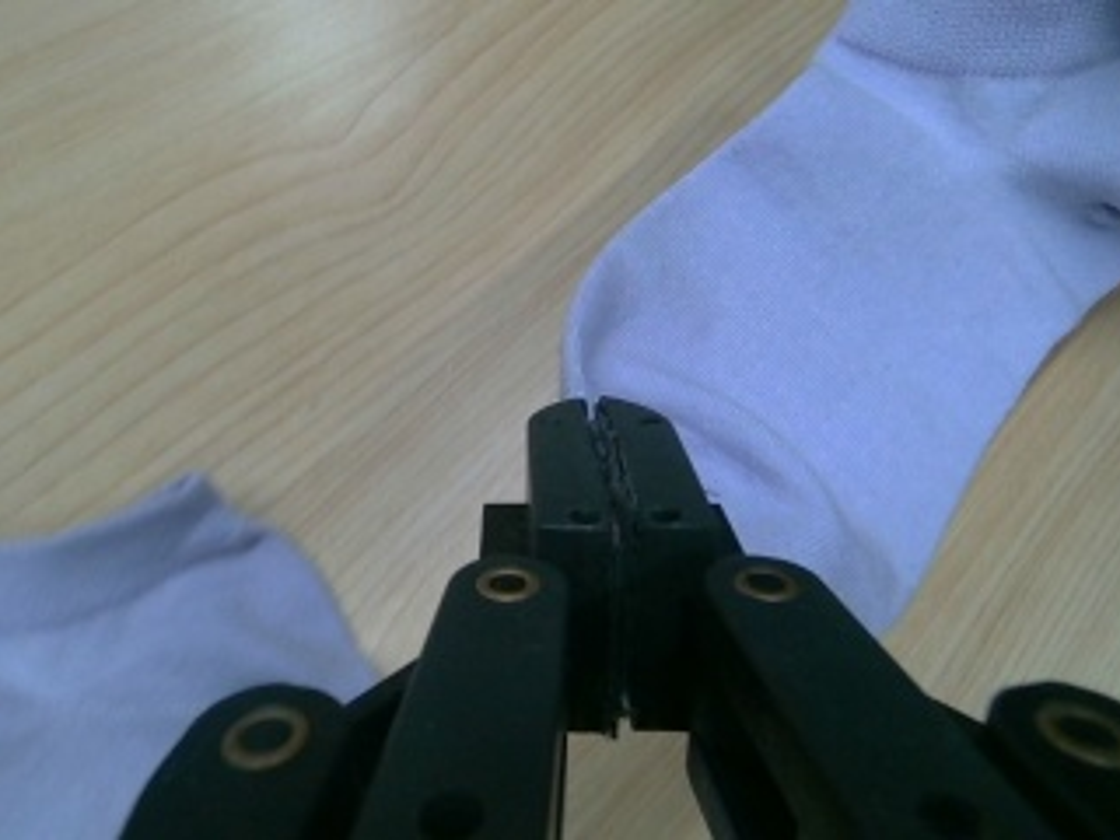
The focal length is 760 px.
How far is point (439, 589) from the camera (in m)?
0.156
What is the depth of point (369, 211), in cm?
19.8
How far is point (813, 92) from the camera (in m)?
0.171
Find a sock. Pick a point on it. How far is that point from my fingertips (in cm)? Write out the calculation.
Where the fingertips would meet: at (579, 470), depth ≈ 11.4 cm
Sock: at (929, 271), depth ≈ 16.6 cm
Ahead = object depth − fingertip depth = 16.6 − 11.4 = 5.2 cm
Right of the fingertips ≈ 8.1 cm
Down from the fingertips ≈ -4.0 cm
Total distance = √(ahead² + right² + down²) = √(5.2² + 8.1² + (-4.0)²) = 10.4 cm
